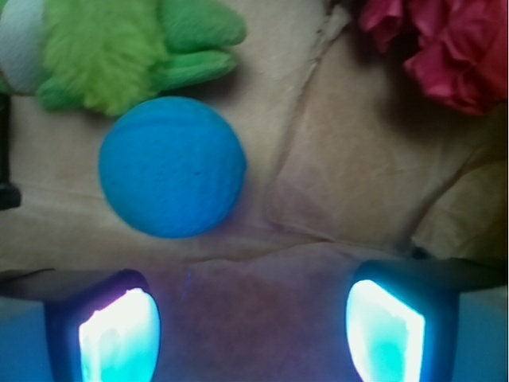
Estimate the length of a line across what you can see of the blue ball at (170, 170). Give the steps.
Real size ≈ 3.8 cm
Endpoints: (130, 224), (215, 112)
Size in pixels = √((215 - 130)² + (224 - 112)²) = 141 px
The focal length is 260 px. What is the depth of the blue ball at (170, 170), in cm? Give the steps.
Depth = focal length × real size / size in pixels = 260 × 3.8 / 141 = 7.0 cm
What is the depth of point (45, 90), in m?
0.066
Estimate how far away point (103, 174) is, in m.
0.068
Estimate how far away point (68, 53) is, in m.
0.061
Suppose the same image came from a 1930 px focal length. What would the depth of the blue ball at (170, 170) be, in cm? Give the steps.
Depth = focal length × real size / size in pixels = 1930 × 3.8 / 141 = 52.0 cm
